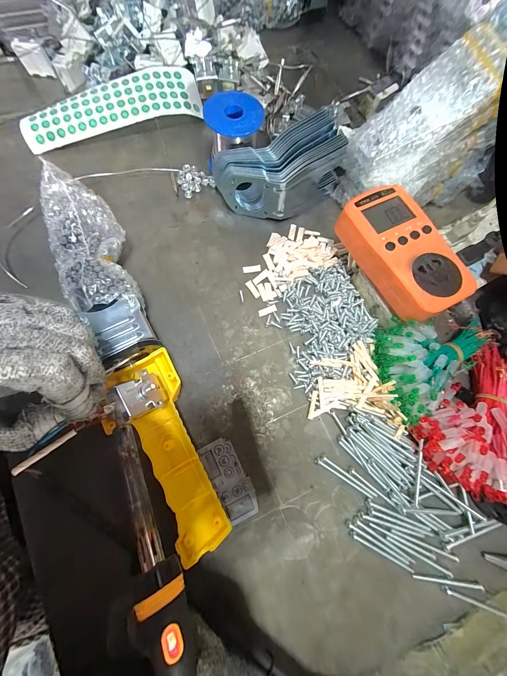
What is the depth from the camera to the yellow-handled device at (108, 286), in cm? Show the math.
Edges: (46, 159), (198, 560)
Physical size parallel to the image plane ≈ 37.3 cm
Size in pixels = √((198 − 46)² + (560 − 159)²) = 429 px
Focal length ≈ 250 px
Depth = focal length × physical size / size in pixels = 250 × 37.3 / 429 = 21.7 cm
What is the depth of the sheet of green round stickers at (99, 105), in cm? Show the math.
Edges: (19, 128), (198, 88)
Physical size parallel to the image plane ≈ 23.0 cm
Size in pixels = √((198 − 19)² + (128 − 88)²) = 183 px
Depth = focal length × physical size / size in pixels = 250 × 23.0 / 183 = 31.4 cm
